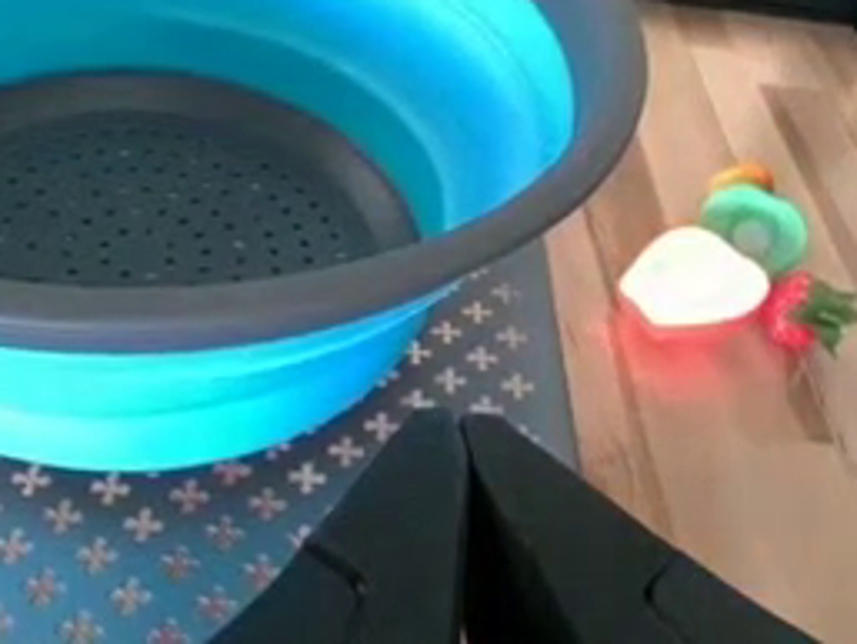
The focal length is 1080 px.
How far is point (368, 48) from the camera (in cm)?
29.2
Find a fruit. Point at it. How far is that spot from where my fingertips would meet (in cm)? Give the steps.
Where the fingertips would meet: pixel (453, 485), depth ≈ 11.0 cm
Fruit: pixel (808, 311), depth ≈ 50.0 cm
Ahead = object depth - fingertip depth = 50.0 - 11.0 = 39.0 cm
Right of the fingertips ≈ 20.1 cm
Down from the fingertips ≈ -1.2 cm
Distance = √(ahead² + right² + down²) = √(39.0² + 20.1² + (-1.2)²) = 43.9 cm
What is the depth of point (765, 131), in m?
0.658
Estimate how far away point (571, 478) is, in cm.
8.9
